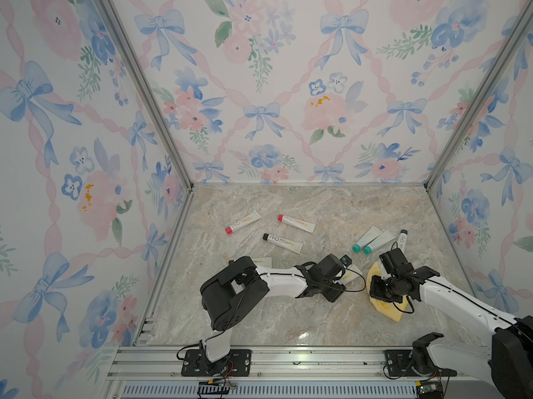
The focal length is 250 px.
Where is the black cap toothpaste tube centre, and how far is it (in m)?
(293, 246), 1.020 m
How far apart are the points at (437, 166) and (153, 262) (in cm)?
128.9
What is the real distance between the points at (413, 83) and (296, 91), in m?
0.416
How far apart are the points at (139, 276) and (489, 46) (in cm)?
139.2
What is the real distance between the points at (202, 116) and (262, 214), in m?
0.466
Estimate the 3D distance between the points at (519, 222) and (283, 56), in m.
0.910
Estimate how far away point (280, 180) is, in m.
1.253
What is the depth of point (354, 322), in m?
0.837
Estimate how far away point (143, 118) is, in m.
0.915
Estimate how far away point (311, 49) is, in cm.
82.1
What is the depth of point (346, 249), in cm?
101.0
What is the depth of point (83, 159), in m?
0.628
